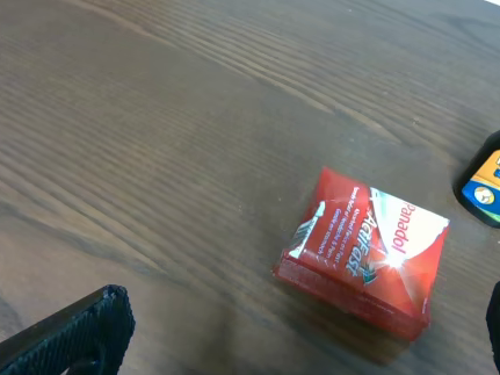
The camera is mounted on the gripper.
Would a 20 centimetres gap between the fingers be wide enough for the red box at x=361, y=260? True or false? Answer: True
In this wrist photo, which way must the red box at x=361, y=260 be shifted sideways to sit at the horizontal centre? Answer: Left
